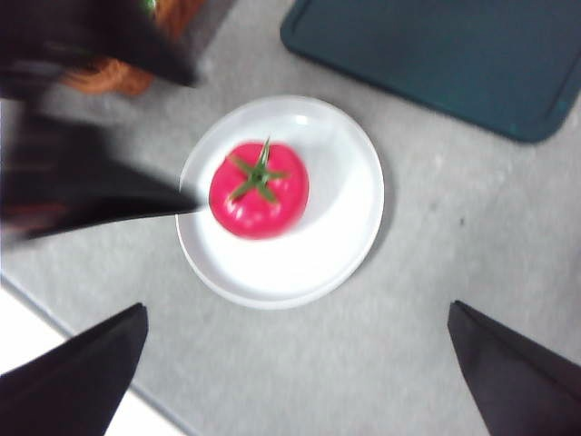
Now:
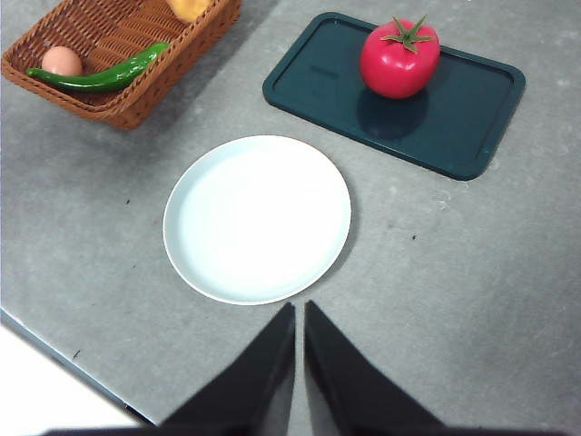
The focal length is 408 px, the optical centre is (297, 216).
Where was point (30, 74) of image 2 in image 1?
hidden
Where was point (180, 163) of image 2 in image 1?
[192, 134]
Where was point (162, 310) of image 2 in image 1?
[182, 303]
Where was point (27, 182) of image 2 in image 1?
hidden
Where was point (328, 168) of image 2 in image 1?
[357, 137]
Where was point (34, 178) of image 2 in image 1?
hidden
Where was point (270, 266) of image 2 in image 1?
[293, 257]
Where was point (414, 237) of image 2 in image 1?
[462, 221]
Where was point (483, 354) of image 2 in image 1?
hidden
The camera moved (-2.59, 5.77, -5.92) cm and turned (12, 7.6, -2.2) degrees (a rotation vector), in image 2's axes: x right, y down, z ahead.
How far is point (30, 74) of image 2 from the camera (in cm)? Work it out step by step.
Match in image 1: hidden, so can't triangulate
Estimated depth ≈ 45.7 cm
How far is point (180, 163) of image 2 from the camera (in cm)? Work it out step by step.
Match in image 1: (192, 134)
Lens distortion: small
Without the rotation = (192, 134) rotated by (-12, -7.6, 2.2) degrees = (136, 214)
Parallax in y = 214 - 163 = 51 px
Pixels from centre = 214 - 216 = -2 px
Depth = (focal length · move down - pixels from centre · move ahead) / parallax = (408 · 5.77 - (-2) · (-5.92)) / 51 = (2354.16 - 11.84) / 51 = 2342.32 / 51 = 45.9 cm
